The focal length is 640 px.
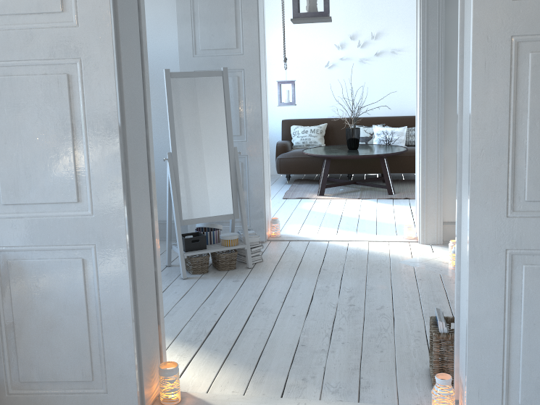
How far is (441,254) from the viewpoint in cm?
503

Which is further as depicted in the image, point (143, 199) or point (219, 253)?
point (219, 253)

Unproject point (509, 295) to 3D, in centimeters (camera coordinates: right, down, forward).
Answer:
(83, 32, 228)

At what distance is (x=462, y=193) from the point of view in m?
2.51

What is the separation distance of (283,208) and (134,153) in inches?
179

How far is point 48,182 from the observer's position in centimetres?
245

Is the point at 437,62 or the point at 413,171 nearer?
the point at 437,62

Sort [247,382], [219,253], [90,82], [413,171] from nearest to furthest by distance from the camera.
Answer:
[90,82] < [247,382] < [219,253] < [413,171]

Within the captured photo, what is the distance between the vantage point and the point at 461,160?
257 cm

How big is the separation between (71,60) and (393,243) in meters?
3.63

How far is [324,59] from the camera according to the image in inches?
360

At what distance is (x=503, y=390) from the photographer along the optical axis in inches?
92.5

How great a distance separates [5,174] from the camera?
245cm

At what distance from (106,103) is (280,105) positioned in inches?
225

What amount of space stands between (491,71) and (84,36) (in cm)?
145

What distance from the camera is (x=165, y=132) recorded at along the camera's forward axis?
5.61 metres

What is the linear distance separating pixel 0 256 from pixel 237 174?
249 centimetres

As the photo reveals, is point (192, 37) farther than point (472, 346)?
Yes

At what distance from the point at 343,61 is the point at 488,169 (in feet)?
23.5

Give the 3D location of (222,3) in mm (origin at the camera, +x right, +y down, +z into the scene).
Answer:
(-384, -1619, 5189)

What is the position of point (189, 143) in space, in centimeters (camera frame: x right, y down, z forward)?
(-59, -43, 468)

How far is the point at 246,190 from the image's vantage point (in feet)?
18.0

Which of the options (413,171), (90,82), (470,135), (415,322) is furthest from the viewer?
(413,171)
